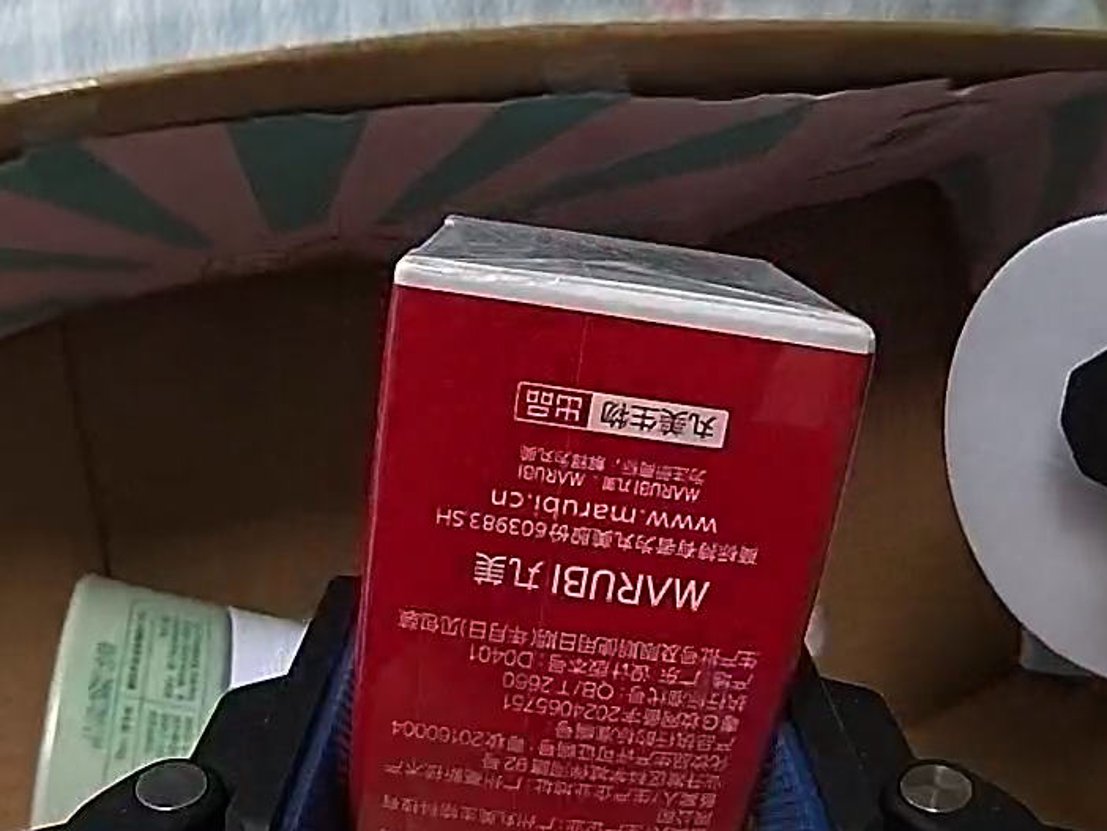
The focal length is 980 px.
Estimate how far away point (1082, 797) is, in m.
0.176
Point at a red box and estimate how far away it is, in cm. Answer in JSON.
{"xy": [612, 429], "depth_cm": 8.6}
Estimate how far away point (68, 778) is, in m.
0.140
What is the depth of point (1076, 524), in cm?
14.3
